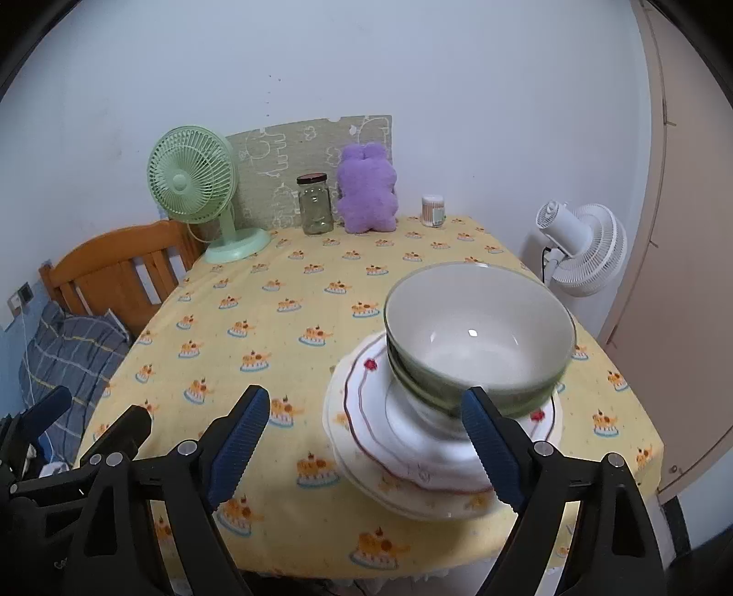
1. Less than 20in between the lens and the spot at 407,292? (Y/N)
Y.
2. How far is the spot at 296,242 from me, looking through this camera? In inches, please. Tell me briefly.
Estimated at 24.3in.
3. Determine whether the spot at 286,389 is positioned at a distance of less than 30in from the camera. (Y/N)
Y.
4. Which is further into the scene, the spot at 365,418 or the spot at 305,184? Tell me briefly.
I'd go with the spot at 305,184.
